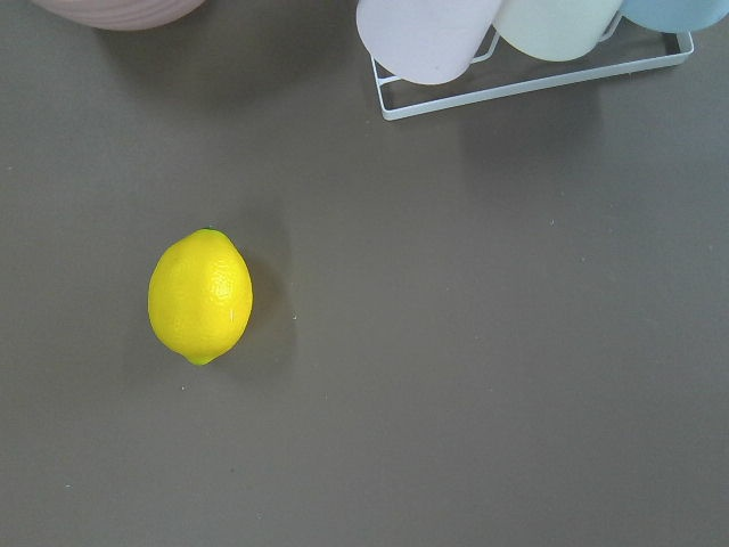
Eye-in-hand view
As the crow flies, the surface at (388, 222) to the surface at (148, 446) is twenty-four centimetres.
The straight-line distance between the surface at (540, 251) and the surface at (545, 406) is eleven centimetres.
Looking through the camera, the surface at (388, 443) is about thirty-seven centimetres away.
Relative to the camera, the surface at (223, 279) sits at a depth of thirty-four centimetres.
